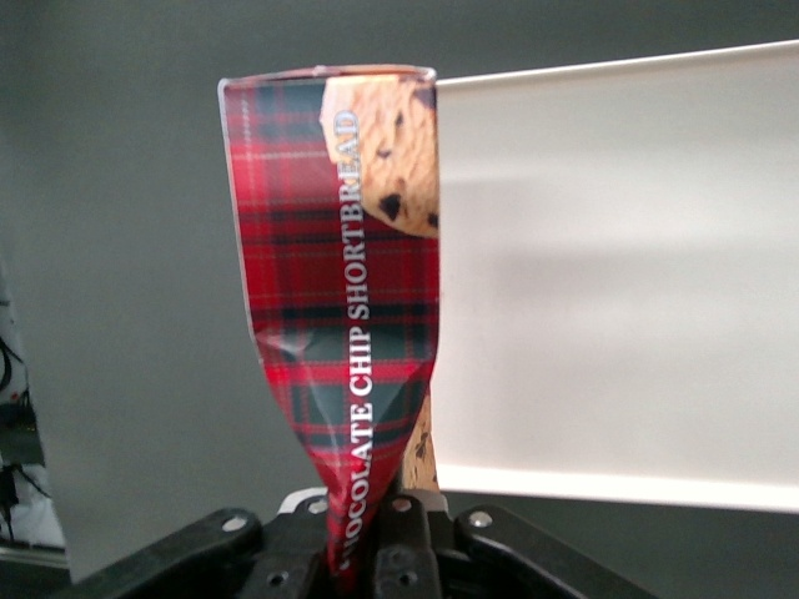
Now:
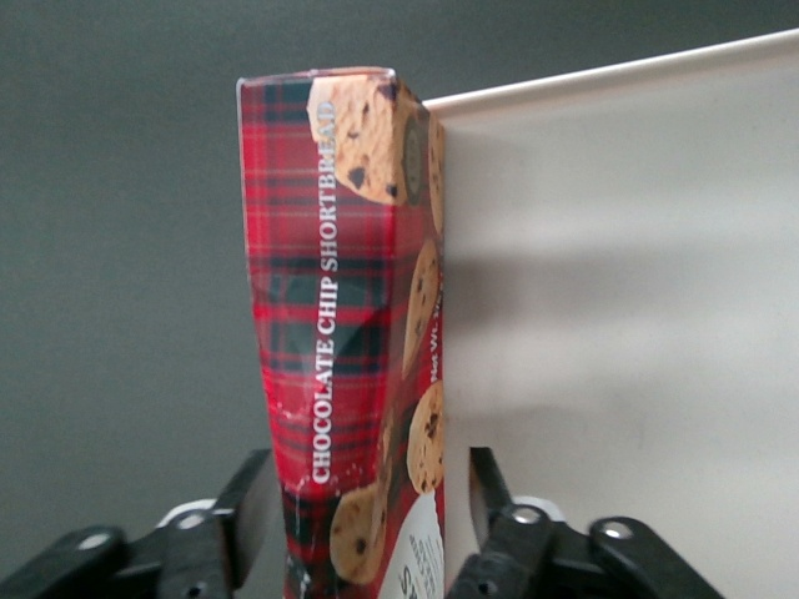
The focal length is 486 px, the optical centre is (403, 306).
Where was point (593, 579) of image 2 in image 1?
on the gripper
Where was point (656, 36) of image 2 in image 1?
[578, 46]
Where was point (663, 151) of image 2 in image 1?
[575, 111]
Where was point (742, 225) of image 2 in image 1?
[612, 157]
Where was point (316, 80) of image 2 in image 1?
moved
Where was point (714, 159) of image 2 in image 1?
[601, 118]
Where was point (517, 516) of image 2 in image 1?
on the gripper
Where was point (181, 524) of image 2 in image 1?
on the gripper
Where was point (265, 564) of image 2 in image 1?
on the gripper
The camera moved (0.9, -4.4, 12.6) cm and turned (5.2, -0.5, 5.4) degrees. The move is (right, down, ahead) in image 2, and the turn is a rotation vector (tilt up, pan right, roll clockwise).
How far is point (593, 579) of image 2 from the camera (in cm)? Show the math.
Match in image 1: it moves with the camera, so can't triangulate
Depth ≈ 9.0 cm
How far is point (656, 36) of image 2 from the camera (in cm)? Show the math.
Match in image 1: (578, 46)
Lens distortion: small
Without the rotation = (578, 46) rotated by (-5.2, 0.5, -5.4) degrees = (553, 85)
Parallax in x = 553 − 656 = -103 px
Pixels from centre = 553 − 403 = 150 px
Depth = (focal length × move right − pixels from centre × move ahead) ÷ parallax = (486 × 0.9 − 150 × 12.6) ÷ (-103) = (437.4 − 1890) ÷ (-103) = -1452.6 ÷ (-103) = 14.1 cm
